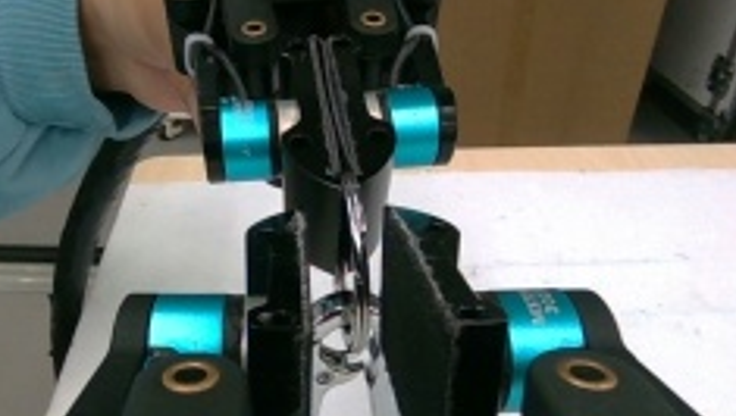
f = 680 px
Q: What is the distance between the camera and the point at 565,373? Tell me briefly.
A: The z-distance from the camera to the point at 565,373 is 2.8 in.
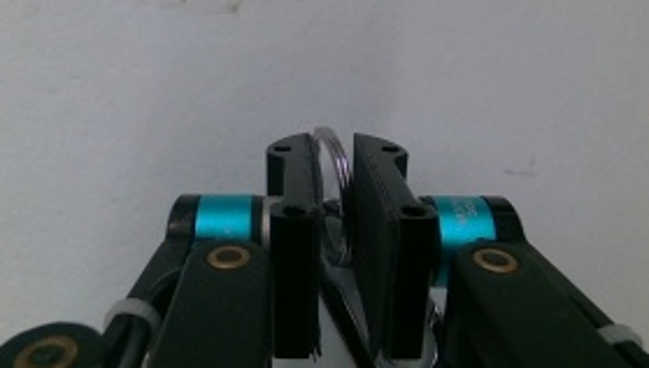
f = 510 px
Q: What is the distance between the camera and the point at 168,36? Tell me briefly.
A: The z-distance from the camera to the point at 168,36 is 5.4 in.
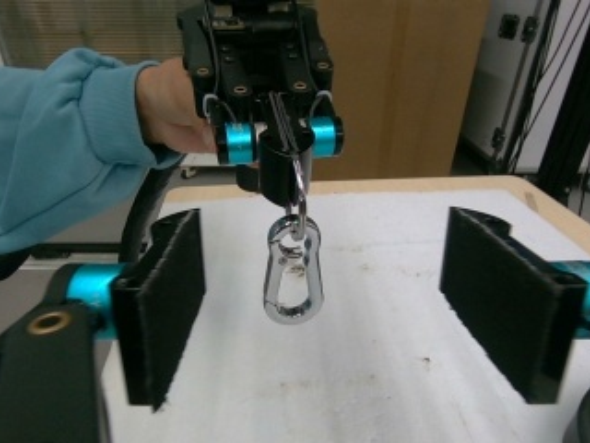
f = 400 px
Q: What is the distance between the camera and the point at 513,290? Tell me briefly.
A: The z-distance from the camera to the point at 513,290 is 3.0 in.
